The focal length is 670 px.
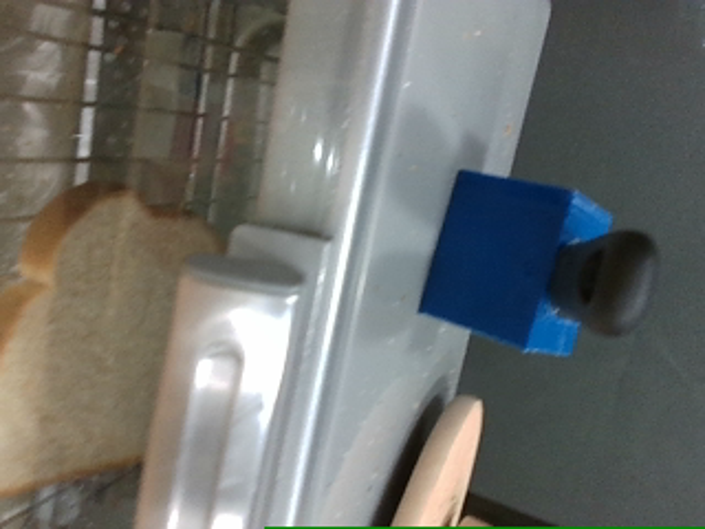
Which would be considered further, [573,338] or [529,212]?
[573,338]

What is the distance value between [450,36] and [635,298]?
3.47 inches

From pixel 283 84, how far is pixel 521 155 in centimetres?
34.5

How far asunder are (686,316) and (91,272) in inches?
14.33

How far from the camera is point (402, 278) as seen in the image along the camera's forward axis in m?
0.198

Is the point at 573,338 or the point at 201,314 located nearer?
the point at 201,314

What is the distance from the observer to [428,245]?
0.703 ft

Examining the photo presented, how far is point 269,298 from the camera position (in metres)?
0.111

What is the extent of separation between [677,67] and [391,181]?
1.091 ft

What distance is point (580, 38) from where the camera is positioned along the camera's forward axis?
0.446 meters

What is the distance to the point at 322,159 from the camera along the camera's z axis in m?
0.154

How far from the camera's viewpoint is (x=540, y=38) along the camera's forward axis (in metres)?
0.301

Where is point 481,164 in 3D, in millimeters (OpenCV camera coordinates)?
(45, -37, 255)

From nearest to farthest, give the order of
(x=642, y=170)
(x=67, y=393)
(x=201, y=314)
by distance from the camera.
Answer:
(x=201, y=314), (x=67, y=393), (x=642, y=170)

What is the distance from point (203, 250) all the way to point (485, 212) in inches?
4.76

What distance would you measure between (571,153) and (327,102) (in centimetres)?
34.0

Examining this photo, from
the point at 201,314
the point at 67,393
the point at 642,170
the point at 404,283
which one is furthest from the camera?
the point at 642,170

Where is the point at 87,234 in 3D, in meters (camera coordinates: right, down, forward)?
(-0.088, -0.009, 0.215)

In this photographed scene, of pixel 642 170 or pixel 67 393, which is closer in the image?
pixel 67 393

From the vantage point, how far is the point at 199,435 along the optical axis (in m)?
0.114

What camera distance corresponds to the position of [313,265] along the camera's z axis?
0.521 feet

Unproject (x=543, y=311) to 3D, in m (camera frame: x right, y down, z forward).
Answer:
(0.054, 0.015, 0.203)

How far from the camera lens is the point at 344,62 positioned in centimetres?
14.9
